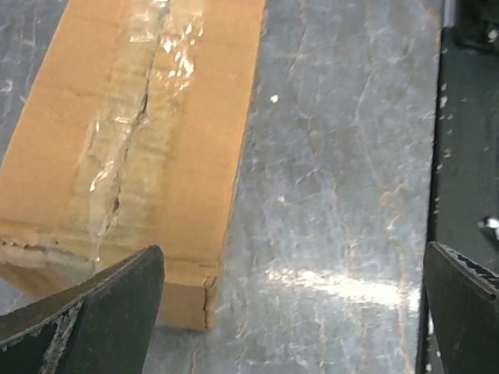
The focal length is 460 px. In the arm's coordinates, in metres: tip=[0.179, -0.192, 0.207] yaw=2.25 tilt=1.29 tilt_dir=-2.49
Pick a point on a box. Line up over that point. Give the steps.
Box: at (140, 117)
Where the gripper would land: (269, 335)
Error right in the picture ≈ -0.074 m
Error up in the picture ≈ 0.091 m
Picture right, in the arm's axes = (cos(yaw), sin(yaw)) = (cos(2.25), sin(2.25)) = (-0.628, 0.778)
Picture up, in the arm's axes = (-sin(yaw), cos(yaw)) = (-0.778, -0.628)
Move = error right * picture right + error up * picture up = -0.074 * (-0.628, 0.778) + 0.091 * (-0.778, -0.628) = (-0.024, -0.115) m
Target = tip + move = (0.179, -0.192) + (-0.024, -0.115) = (0.155, -0.307) m
Length of the move = sqrt((-0.024)^2 + (-0.115)^2) = 0.117 m
Lined up to begin with (within 0.02 m)? 0.117 >= 0.02, so no
